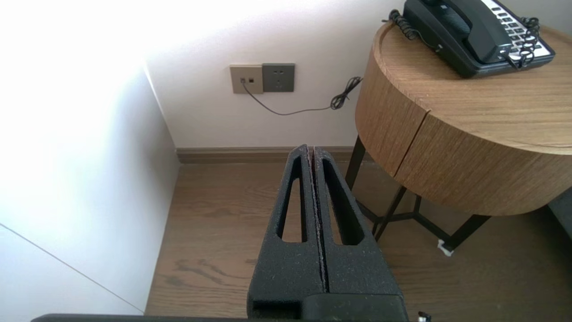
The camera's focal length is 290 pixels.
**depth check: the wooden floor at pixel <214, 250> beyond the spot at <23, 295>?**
yep

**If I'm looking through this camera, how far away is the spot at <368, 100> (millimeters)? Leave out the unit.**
488

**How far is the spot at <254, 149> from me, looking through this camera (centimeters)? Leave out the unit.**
101.3

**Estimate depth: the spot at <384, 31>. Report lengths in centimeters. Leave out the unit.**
50.5

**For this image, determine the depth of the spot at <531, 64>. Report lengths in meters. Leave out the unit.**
0.431

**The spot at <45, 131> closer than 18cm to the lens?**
nope

